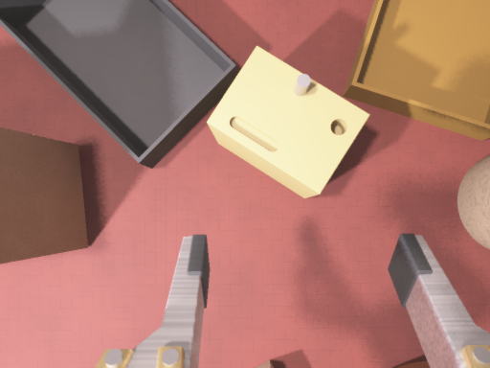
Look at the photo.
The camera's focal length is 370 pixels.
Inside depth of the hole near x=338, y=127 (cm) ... 1.5
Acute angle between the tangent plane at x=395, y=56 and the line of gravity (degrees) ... 90
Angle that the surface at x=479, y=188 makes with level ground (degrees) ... 85
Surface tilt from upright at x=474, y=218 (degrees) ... 7
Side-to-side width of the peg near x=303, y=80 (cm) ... 0.8
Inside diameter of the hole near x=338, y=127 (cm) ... 1.1
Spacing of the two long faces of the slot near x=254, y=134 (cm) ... 0.8
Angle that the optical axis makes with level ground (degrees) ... 85
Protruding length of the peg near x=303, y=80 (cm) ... 1.8
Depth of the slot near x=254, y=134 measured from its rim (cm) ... 0.4
